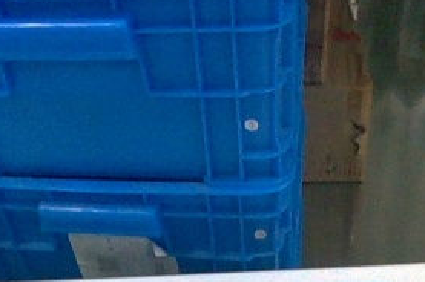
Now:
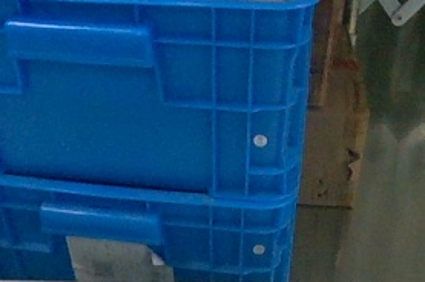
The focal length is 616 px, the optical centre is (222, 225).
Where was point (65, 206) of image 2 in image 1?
[63, 204]
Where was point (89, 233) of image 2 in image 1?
[90, 230]
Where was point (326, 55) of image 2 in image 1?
[323, 29]
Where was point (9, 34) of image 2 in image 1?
out of view
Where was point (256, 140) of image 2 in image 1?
[248, 124]
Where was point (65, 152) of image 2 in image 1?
[57, 150]
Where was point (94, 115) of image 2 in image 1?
[82, 111]
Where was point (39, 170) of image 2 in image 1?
[34, 170]
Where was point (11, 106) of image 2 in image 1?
out of view
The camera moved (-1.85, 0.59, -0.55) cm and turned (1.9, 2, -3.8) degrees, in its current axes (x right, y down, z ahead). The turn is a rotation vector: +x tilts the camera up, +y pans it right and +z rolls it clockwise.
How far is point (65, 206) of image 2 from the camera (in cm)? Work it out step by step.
Same point in image 1: (63, 204)
Lens distortion: small
Corrected for the turn = (63, 204) rotated by (-1.9, -2, 3.8) degrees = (41, 213)
Shift in x = 41 - 65 = -24 px
Pixels from centre = 41 - 222 = -181 px
Depth = (focal length · move right - pixels from centre · move ahead) / shift = (616 · (-1.85) - (-181) · (-0.55)) / (-24) = (-1139.6 - 99.55) / (-24) = -1239.15 / (-24) = 51.6 cm
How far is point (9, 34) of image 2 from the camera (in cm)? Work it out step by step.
Same point in image 1: out of view, so can't triangulate
Estimated depth ≈ 42.5 cm
